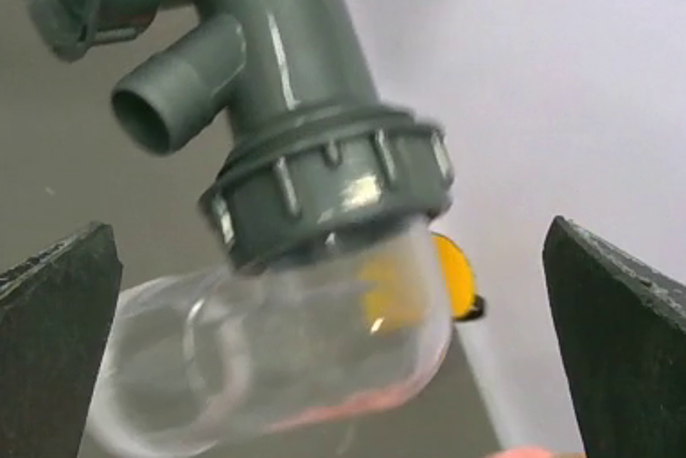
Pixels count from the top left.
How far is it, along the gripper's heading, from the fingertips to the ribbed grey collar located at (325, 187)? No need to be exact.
around 0.02 m
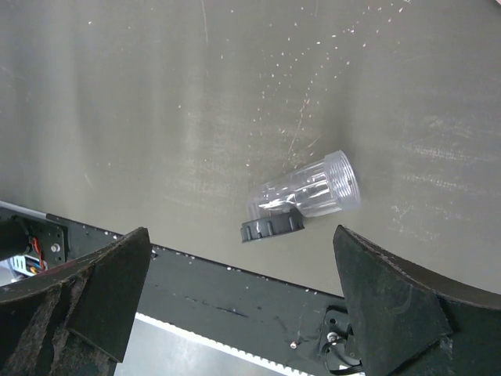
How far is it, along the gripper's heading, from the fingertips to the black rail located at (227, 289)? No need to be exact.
around 0.08 m
